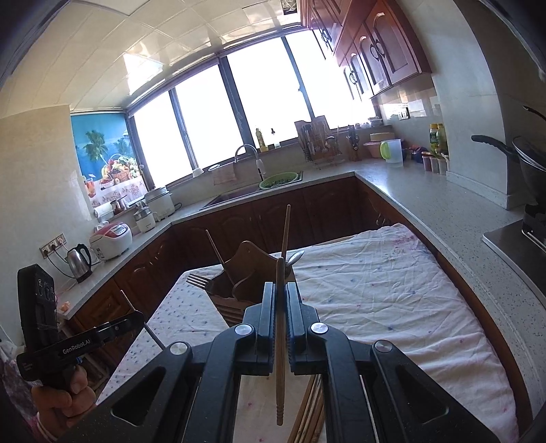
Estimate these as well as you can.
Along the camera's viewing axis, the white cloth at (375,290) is 39 centimetres out.
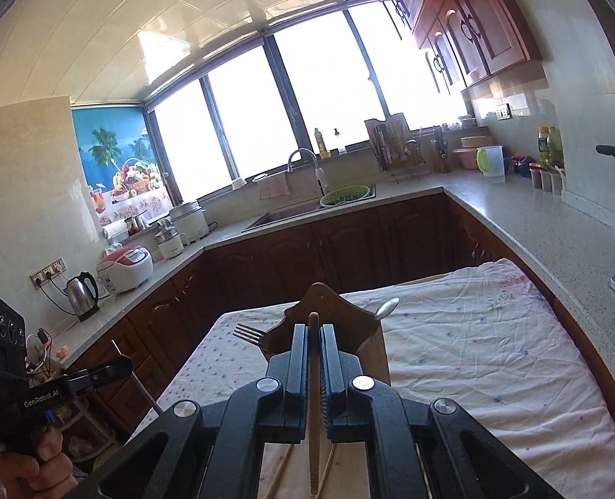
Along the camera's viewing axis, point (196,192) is 232 centimetres out.
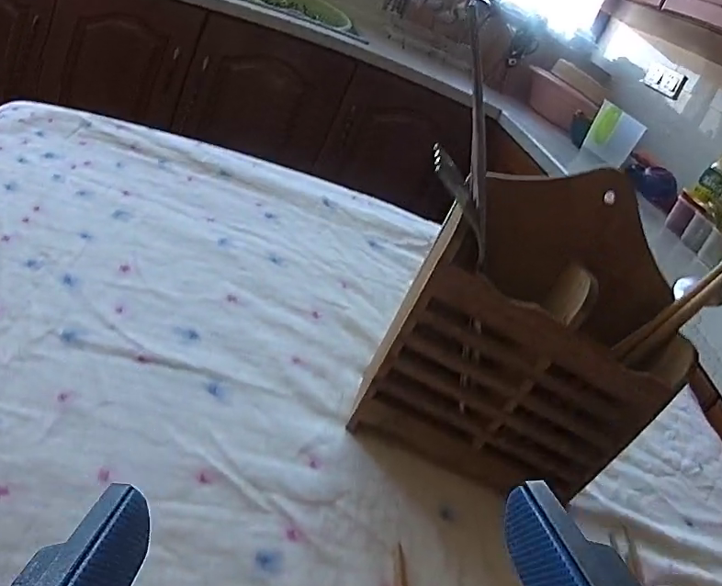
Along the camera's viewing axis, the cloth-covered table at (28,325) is 26 centimetres out.
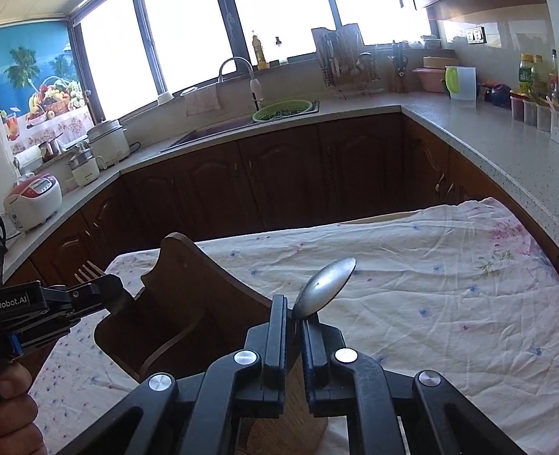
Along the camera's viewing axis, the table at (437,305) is 26 centimetres out.
